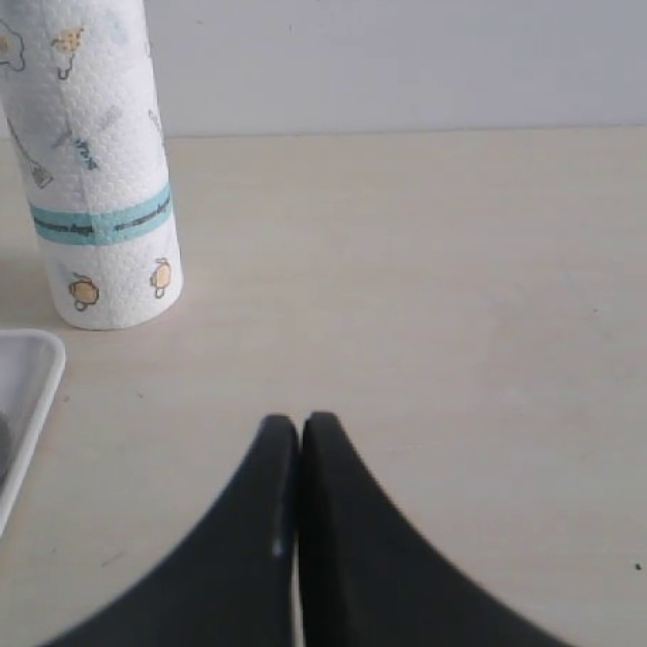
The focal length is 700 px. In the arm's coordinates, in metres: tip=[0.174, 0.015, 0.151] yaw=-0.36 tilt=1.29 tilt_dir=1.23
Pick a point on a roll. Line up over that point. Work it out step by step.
Roll: at (67, 27)
Going straight down, the gripper lands: below the image
Offset right in the image ≈ -0.110 m
Offset up in the image ≈ 0.262 m
Image right, in the arm's axes = (cos(yaw), sin(yaw)) = (cos(-0.36), sin(-0.36)) = (0.936, -0.352)
Image up, in the arm's axes = (-sin(yaw), cos(yaw)) = (0.352, 0.936)
Move = offset right × image right + offset up × image up = -0.110 × (0.936, -0.352) + 0.262 × (0.352, 0.936) = (-0.011, 0.284) m
Target = tip + move = (0.174, 0.015) + (-0.011, 0.284) = (0.163, 0.299) m
Length of the move = √((-0.011)² + 0.284²) = 0.284 m
Lined up to begin with (within 0.02 m)? 0.284 ≥ 0.02, so no
